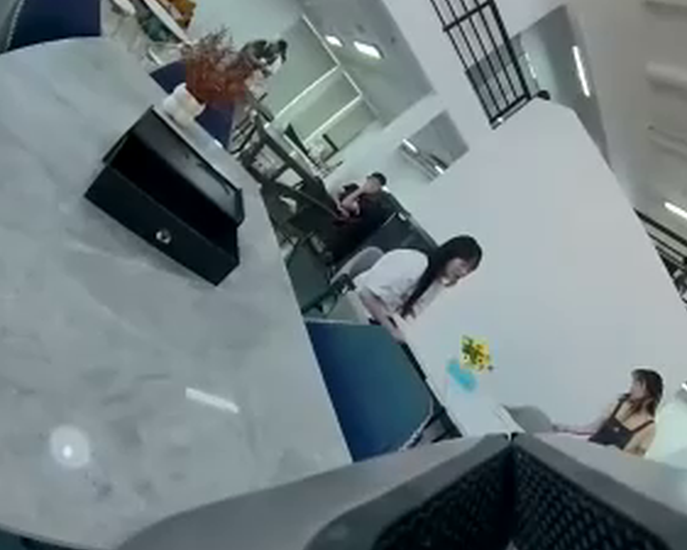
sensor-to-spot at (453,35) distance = 3.68 metres
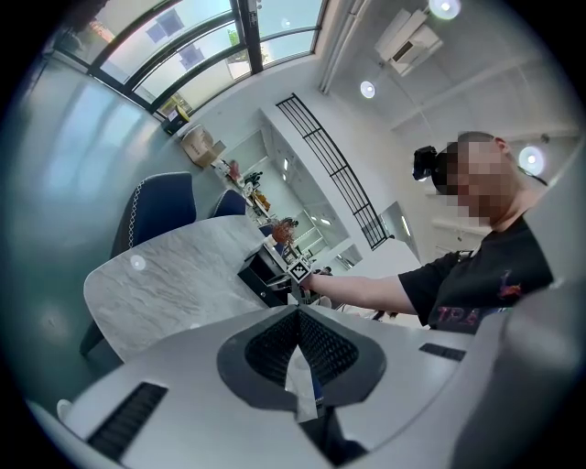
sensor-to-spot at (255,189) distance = 5.77 metres
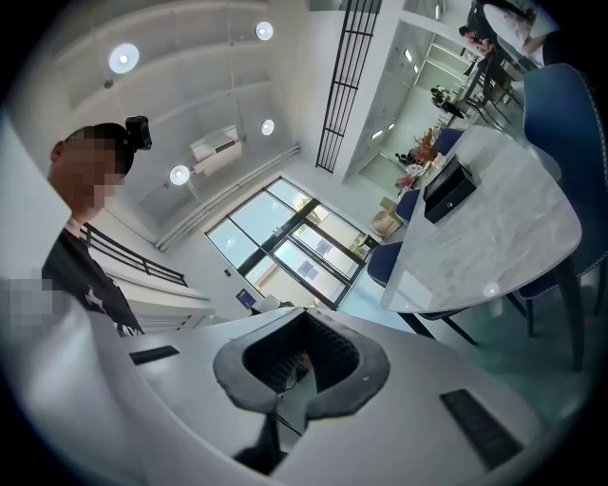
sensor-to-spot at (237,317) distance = 2.88 metres
